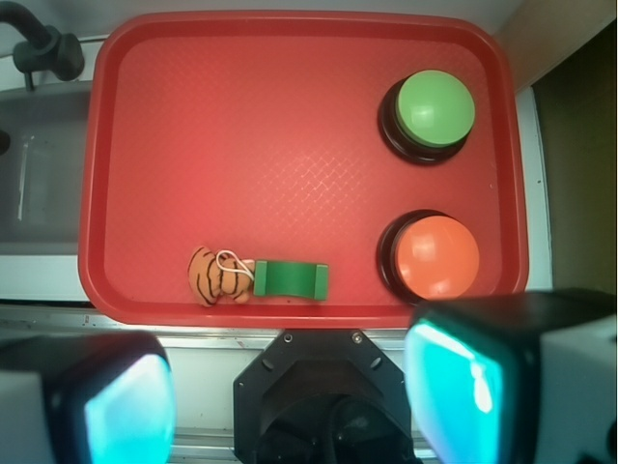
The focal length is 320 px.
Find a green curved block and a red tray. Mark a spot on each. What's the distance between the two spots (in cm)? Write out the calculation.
Green curved block: at (290, 280), depth: about 26.9 cm
Red tray: at (242, 126), depth: about 30.4 cm
Offset across the image: about 15.0 cm
Depth offset = 30.4 - 26.9 = 3.5 cm
Total distance = sqrt(offset across the image^2 + depth offset^2) = sqrt(15.0^2 + 3.5^2) = 15.4 cm
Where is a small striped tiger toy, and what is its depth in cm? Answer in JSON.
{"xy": [214, 275], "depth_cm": 27.3}
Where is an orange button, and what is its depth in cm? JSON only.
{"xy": [436, 256], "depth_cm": 26.0}
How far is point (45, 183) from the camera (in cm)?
30.0
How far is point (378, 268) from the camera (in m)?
0.294
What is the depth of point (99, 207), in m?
0.290
